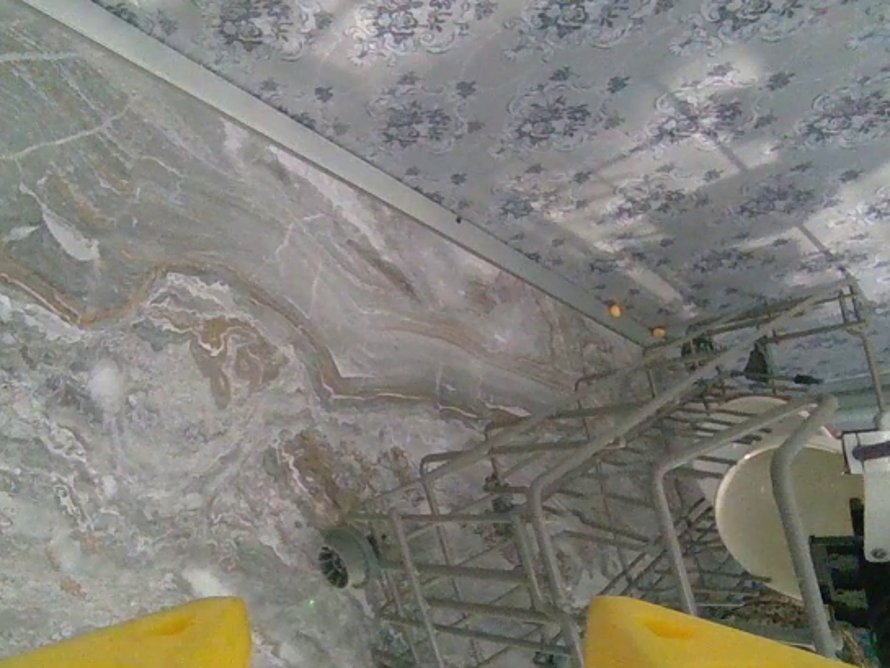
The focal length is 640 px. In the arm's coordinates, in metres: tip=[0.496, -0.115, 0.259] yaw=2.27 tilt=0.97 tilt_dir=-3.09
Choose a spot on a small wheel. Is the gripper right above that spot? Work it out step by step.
Small wheel: at (347, 561)
Where the gripper would land: (47, 590)
Offset right in the image ≈ 0.127 m
Offset up in the image ≈ 0.013 m
Image right, in the arm's axes = (cos(yaw), sin(yaw)) = (cos(2.27), sin(2.27)) = (-0.644, 0.765)
Image up, in the arm's axes = (-sin(yaw), cos(yaw)) = (-0.765, -0.644)
Move = offset right * image right + offset up * image up = 0.127 * (-0.644, 0.765) + 0.013 * (-0.765, -0.644) = (-0.092, 0.089) m
New position = tip + move = (0.496, -0.115) + (-0.092, 0.089) = (0.404, -0.026) m
Length of the move = sqrt((-0.092)^2 + 0.089^2) = 0.128 m
Lined up (within 0.02 m)? 0.128 >= 0.02, so no
